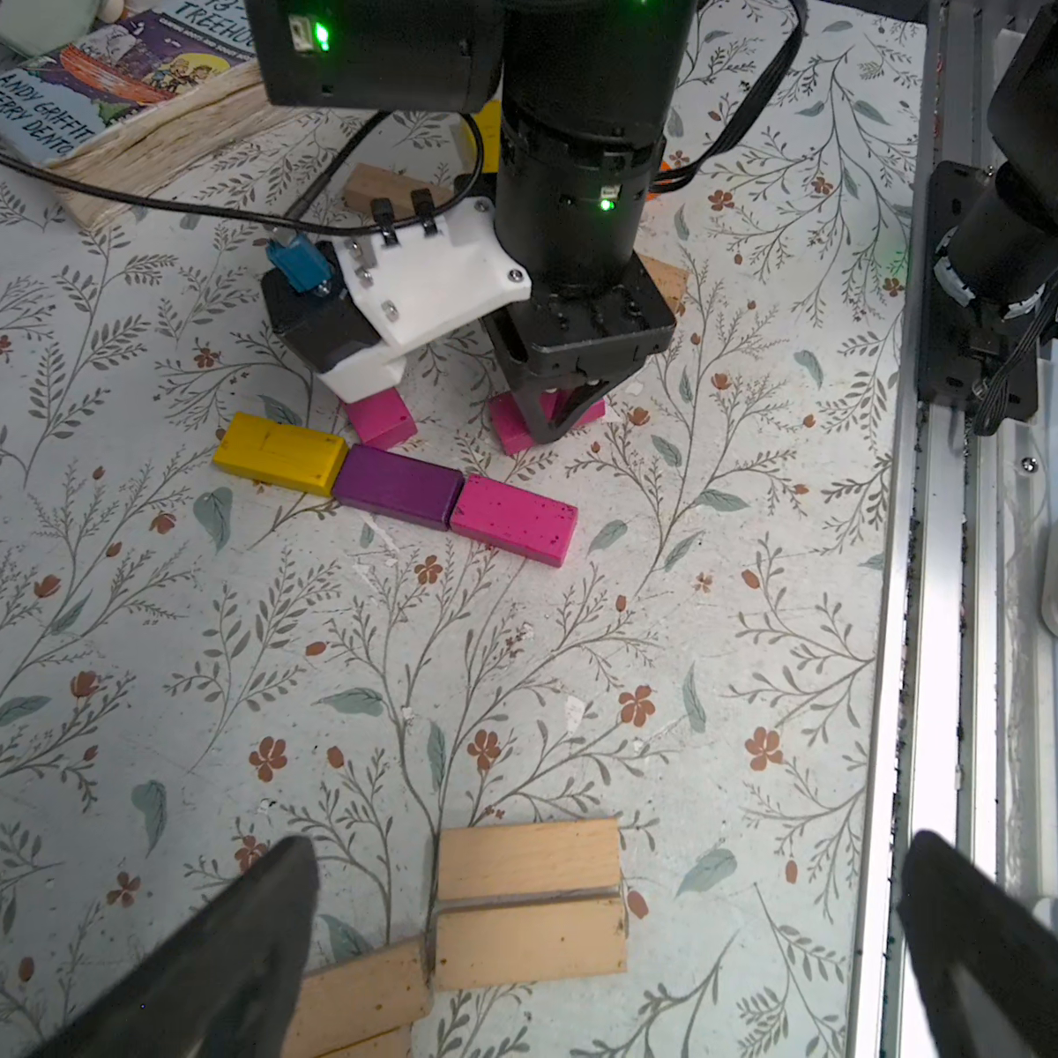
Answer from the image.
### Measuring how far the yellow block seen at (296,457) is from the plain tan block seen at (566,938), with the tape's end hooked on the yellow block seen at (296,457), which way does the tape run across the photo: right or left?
Right

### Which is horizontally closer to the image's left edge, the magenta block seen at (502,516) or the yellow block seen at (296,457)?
The yellow block

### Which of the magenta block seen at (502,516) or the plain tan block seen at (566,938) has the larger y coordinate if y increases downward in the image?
The plain tan block

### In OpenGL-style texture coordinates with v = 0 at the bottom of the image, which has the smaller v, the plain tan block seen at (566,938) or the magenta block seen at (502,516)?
The plain tan block

